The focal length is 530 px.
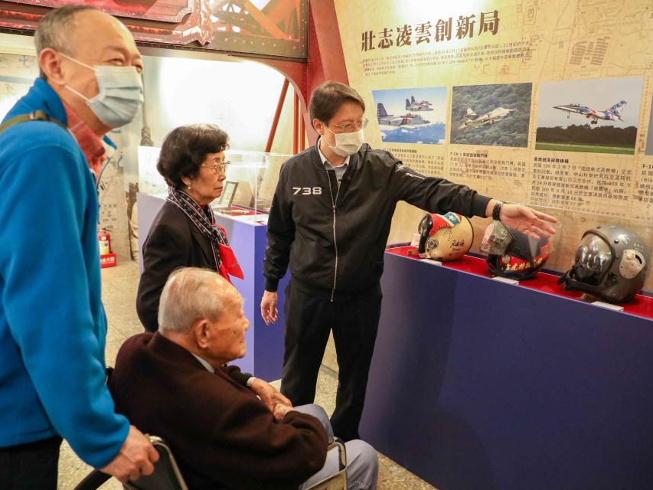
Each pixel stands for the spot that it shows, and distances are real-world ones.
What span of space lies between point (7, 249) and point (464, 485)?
7.51ft

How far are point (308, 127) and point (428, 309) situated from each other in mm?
2105

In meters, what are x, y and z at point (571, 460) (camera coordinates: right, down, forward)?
(0.99, 0.87, 2.10)

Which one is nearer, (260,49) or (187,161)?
(187,161)

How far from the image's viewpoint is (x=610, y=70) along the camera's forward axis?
2305 millimetres

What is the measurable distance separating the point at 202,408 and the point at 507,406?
151 cm

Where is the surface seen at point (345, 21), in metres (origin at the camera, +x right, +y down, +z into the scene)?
(0.13, -1.54, 3.63)

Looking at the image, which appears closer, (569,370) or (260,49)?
(569,370)

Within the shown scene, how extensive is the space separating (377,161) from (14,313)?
176cm

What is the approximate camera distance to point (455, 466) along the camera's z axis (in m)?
2.56

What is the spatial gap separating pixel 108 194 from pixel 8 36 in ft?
13.3

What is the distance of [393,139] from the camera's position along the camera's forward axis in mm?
3395

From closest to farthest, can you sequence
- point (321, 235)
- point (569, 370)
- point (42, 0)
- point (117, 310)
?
point (569, 370) < point (321, 235) < point (42, 0) < point (117, 310)

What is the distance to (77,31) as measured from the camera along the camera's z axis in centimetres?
117

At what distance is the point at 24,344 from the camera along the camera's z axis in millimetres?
1053

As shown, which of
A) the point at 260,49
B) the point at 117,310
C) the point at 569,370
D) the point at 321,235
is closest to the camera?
the point at 569,370

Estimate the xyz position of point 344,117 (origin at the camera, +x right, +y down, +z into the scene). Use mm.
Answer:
(80, -574, 2376)

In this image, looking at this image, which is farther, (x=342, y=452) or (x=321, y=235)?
(x=321, y=235)

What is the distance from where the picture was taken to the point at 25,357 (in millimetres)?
1063

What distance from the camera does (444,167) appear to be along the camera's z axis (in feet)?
10.1

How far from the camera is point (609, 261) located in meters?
2.02

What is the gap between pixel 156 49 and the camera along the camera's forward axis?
11.2 feet

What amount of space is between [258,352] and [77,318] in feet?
9.01
